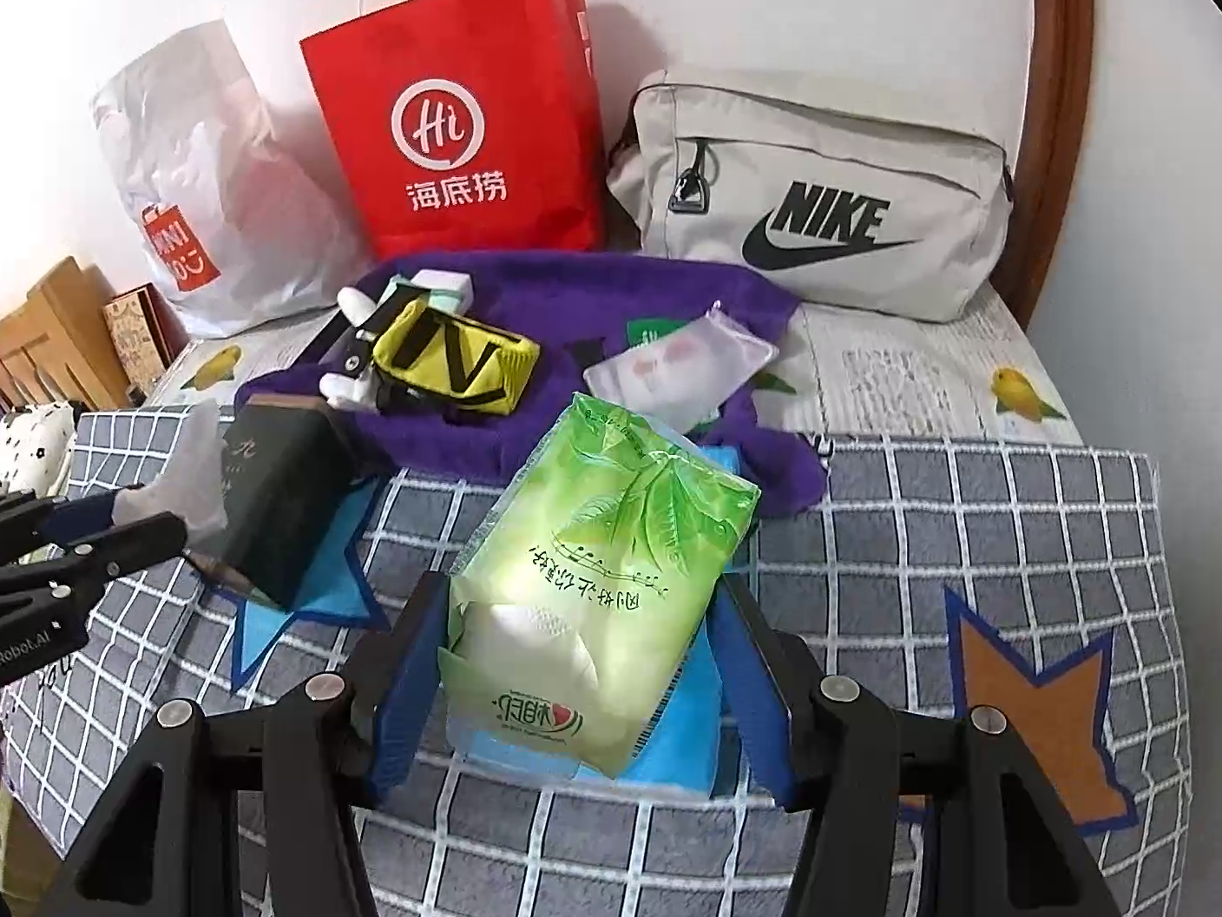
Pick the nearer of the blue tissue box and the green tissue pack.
The green tissue pack
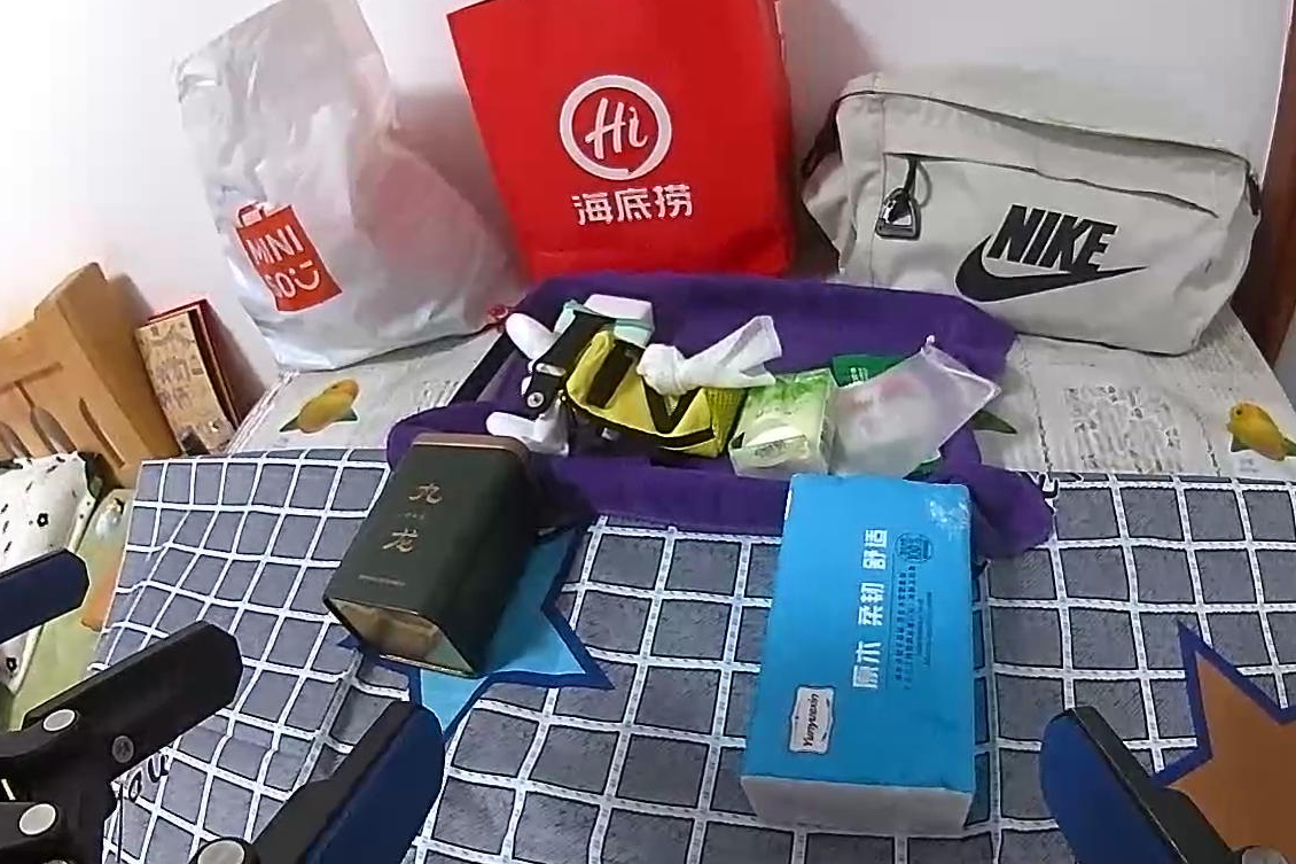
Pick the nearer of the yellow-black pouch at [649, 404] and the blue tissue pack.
The blue tissue pack
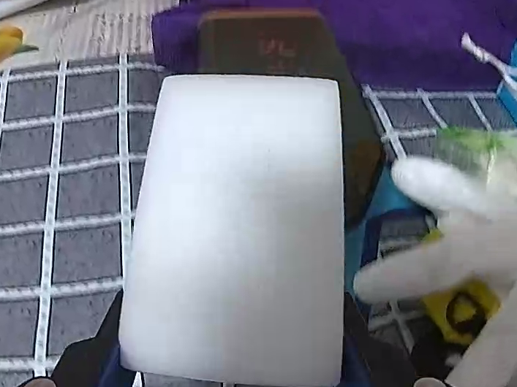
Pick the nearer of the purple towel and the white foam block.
The white foam block
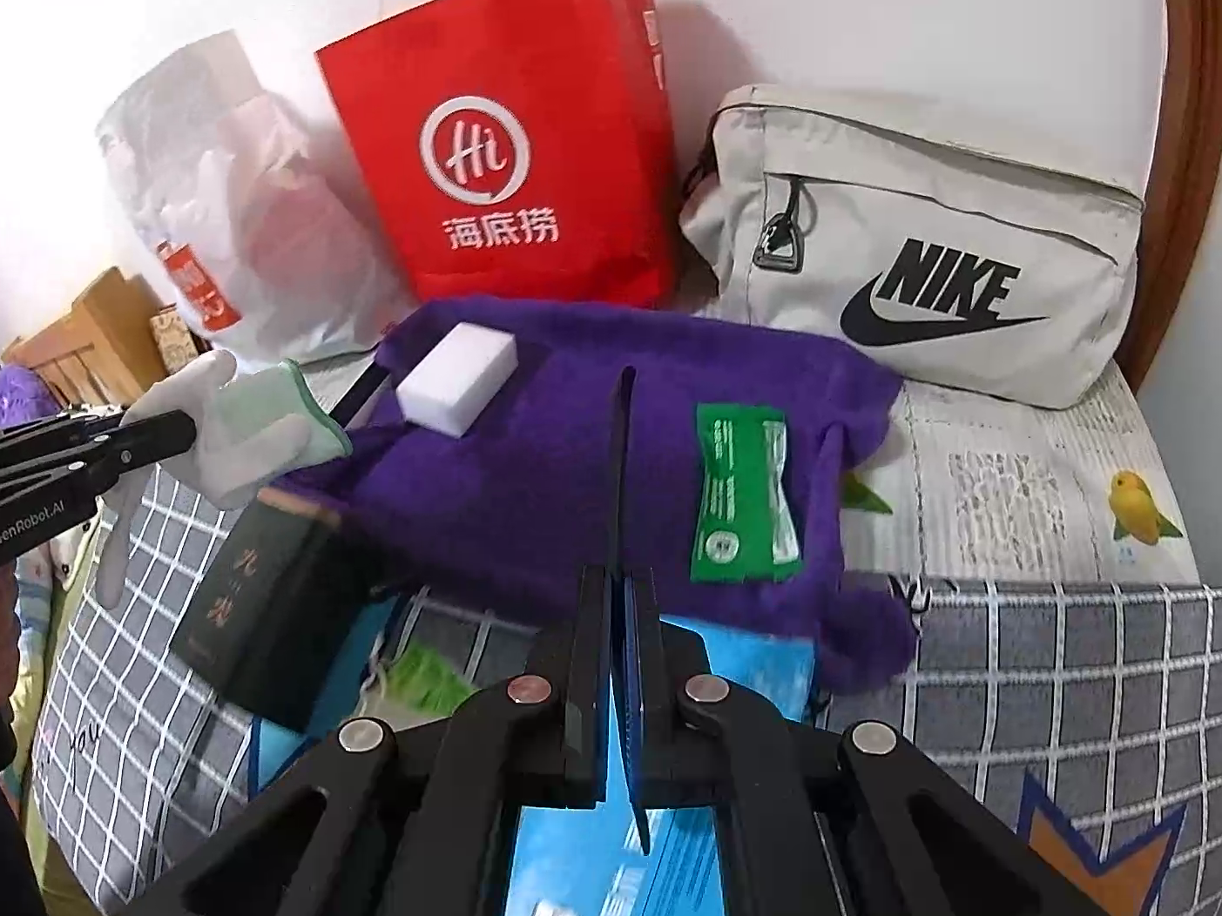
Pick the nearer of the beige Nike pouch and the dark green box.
The dark green box
